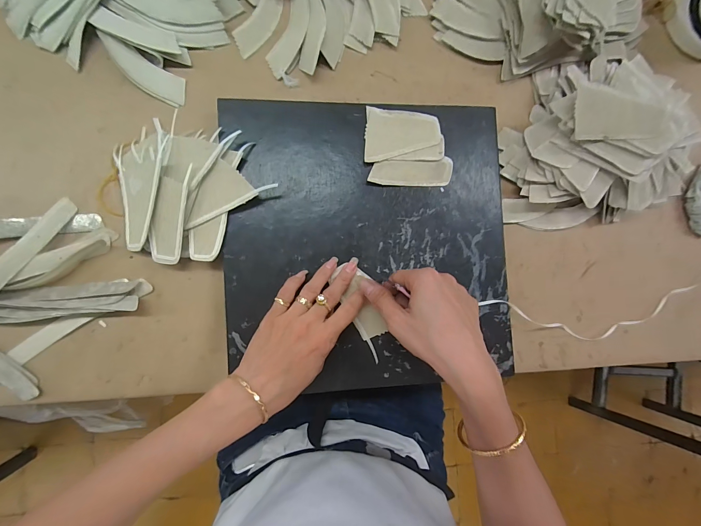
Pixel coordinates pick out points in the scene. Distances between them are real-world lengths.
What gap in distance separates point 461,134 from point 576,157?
0.422ft

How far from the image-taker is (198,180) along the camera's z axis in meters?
0.309

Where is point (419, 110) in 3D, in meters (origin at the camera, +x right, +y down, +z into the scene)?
(0.077, -0.170, 0.345)

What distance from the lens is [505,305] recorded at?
34.4 cm

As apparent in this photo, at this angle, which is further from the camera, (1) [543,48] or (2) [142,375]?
(1) [543,48]

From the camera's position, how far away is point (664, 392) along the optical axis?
1.118 m

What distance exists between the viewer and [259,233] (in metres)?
0.318

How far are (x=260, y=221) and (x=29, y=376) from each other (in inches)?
10.64

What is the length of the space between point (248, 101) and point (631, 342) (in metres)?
0.532

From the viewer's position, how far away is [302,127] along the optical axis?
32.6cm

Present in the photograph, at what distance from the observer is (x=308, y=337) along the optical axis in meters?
0.272

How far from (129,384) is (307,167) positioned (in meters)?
0.292

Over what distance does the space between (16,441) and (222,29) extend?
4.124 feet

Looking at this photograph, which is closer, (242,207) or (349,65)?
(242,207)

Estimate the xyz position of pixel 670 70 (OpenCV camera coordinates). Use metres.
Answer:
(0.434, -0.261, 0.419)

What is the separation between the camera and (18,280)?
290 millimetres

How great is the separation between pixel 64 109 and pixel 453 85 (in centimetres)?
42.8

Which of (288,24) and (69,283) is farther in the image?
(288,24)

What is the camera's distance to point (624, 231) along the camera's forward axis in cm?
38.9

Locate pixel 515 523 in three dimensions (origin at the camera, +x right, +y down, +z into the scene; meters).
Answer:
(0.134, 0.211, 0.250)

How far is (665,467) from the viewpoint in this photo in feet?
3.867
